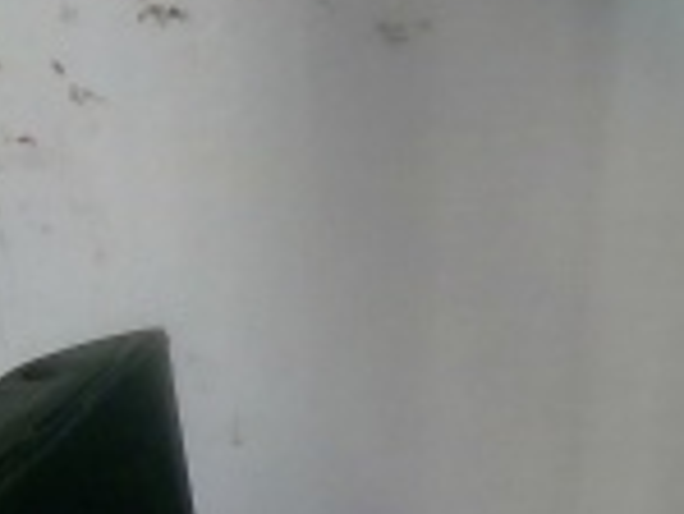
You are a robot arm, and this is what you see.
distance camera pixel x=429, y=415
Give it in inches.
12.9 in
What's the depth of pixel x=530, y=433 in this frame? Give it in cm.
32.1 cm
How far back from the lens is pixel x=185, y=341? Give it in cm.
34.4 cm
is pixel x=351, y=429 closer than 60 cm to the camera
yes
